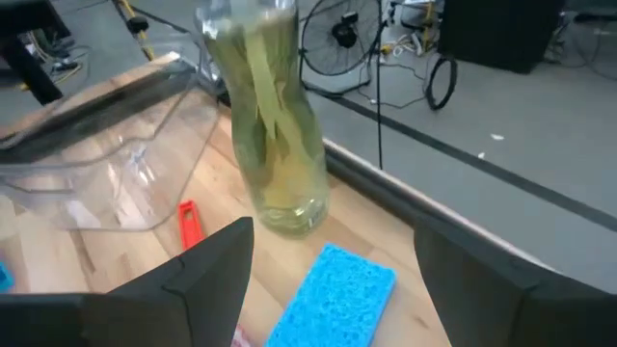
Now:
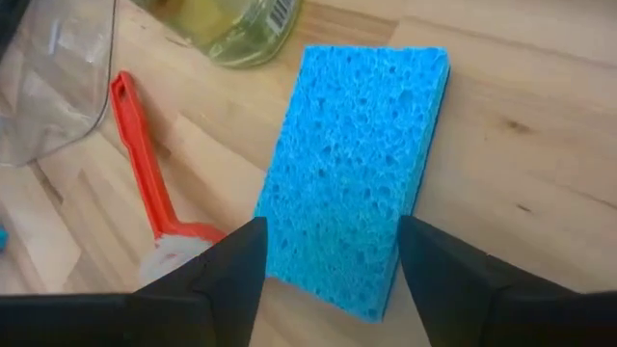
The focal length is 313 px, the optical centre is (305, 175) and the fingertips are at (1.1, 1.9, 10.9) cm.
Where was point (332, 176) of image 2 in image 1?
[327, 319]
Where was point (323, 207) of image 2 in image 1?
[318, 336]
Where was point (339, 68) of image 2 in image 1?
[342, 261]
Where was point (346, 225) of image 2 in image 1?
out of view
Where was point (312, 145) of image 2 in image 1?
[319, 298]
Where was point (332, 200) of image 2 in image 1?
[324, 333]
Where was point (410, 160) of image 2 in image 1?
[371, 322]
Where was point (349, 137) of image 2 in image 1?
[340, 300]
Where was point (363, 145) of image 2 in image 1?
[348, 306]
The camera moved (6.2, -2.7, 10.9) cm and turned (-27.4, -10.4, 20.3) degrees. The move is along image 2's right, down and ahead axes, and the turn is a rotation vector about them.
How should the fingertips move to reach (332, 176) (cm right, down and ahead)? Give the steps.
In image 1: (327, 319)
Lens distortion: small
Corrected for the turn = (327, 319) rotated by (27.4, 10.4, -20.3) degrees = (402, 140)
Parallax in x = 402 - 332 = 70 px
Pixels from centre = 402 - 305 = 97 px
Depth = (focal length · move right - pixels from centre · move ahead) / parallax = (313 · 6.2 - 97 · 10.9) / 70 = (1940.6 - 1057.3) / 70 = 883.3 / 70 = 12.6 cm
Right of the camera = (x - centre x) · depth / focal length = (332 - 305) · 12.6 / 313 = 1.1 cm
Down from the camera = (y - centre y) · depth / focal length = (176 - 175) · 12.6 / 313 = 0.0 cm
Offset = (right, down, depth) - fingertips = (1.1, 0.0, 12.6) - (1.1, 1.9, 10.9) = (0.0, -1.9, 1.7) cm
Would closing now pinch that exact spot? no
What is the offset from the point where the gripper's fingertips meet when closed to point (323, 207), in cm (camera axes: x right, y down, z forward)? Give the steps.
In image 1: (318, 336)
Lens distortion: small
Corrected for the turn = (318, 336) rotated by (27.4, 10.4, -20.3) degrees = (398, 156)
Parallax in x = 398 - 323 = 75 px
Pixels from centre = 398 - 305 = 93 px
Depth = (focal length · move right - pixels from centre · move ahead) / parallax = (313 · 6.2 - 93 · 10.9) / 75 = (1940.6 - 1013.7) / 75 = 926.9 / 75 = 12.4 cm
Right of the camera = (x - centre x) · depth / focal length = (323 - 305) · 12.4 / 313 = 0.7 cm
Down from the camera = (y - centre y) · depth / focal length = (207 - 175) · 12.4 / 313 = 1.3 cm
Offset = (right, down, depth) - fingertips = (0.7, 1.3, 12.4) - (1.1, 1.9, 10.9) = (-0.4, -0.6, 1.5) cm
Would closing now pinch that exact spot? no
